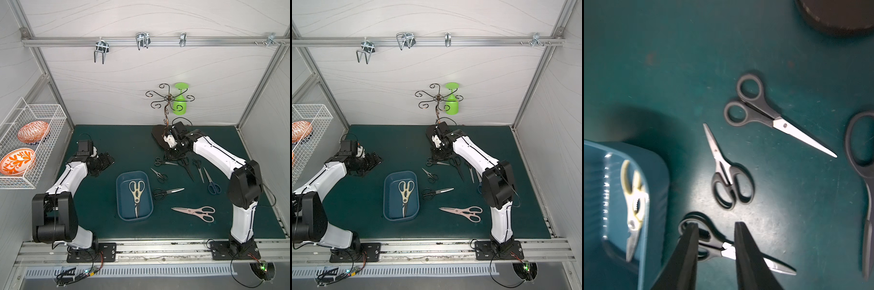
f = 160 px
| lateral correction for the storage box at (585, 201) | left |
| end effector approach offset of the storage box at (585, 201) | 147 mm |
